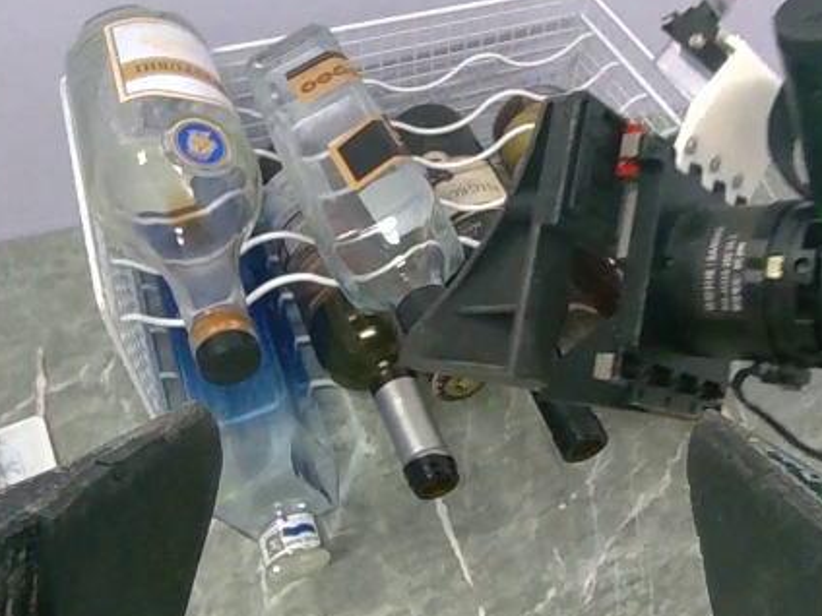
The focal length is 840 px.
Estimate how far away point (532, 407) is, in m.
0.553
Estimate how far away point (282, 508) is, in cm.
43.3
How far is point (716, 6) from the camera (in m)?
0.319
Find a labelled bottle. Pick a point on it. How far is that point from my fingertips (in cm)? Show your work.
Where the fingertips would meet: pixel (452, 423), depth: about 14.9 cm
Labelled bottle: pixel (165, 155), depth: about 41.3 cm
Forward = object depth - fingertip depth = 41.3 - 14.9 = 26.4 cm
Right of the fingertips: about -15.3 cm
Down from the fingertips: about -10.1 cm
Distance = sqrt(forward^2 + right^2 + down^2) = sqrt(26.4^2 + (-15.3)^2 + (-10.1)^2) = 32.1 cm
